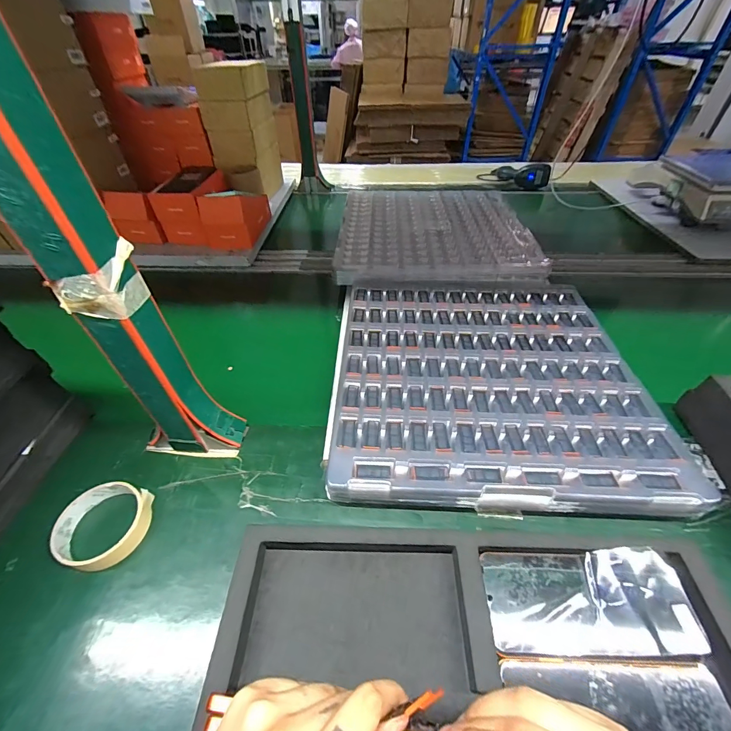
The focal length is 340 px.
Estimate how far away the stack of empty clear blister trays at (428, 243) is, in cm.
74.8
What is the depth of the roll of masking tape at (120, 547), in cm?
36.0
